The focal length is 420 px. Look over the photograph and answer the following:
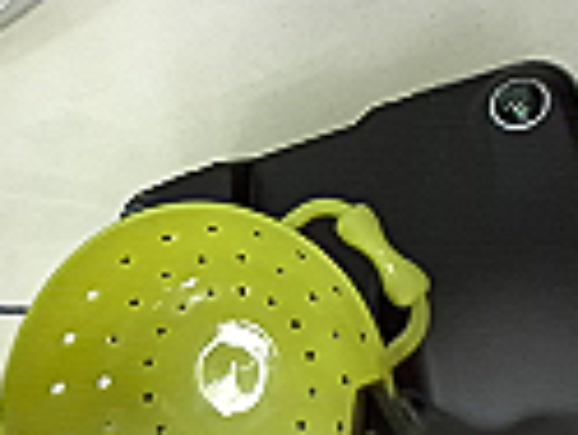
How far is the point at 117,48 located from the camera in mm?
1146

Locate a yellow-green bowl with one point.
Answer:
(191, 340)

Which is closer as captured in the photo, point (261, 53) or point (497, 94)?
point (497, 94)

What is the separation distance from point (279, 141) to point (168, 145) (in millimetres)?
313

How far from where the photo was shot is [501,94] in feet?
1.30

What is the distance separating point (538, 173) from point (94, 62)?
1.17 meters

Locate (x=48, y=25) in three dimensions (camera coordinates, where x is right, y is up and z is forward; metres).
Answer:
(-0.597, 0.481, 1.095)

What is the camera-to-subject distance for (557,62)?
0.64 m

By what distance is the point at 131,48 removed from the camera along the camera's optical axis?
3.796 ft

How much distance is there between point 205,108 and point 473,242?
767 millimetres

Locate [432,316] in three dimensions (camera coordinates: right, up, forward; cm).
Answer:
(13.8, -9.6, 39.2)

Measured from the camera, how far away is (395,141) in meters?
0.45

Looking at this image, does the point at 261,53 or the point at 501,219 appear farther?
the point at 261,53

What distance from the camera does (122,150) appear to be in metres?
1.13

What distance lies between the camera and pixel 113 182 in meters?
1.13

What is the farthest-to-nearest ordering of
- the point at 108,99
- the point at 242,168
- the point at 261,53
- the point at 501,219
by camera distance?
the point at 108,99
the point at 261,53
the point at 242,168
the point at 501,219

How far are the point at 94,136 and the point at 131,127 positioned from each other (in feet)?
0.47

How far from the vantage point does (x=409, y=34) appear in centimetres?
77.6
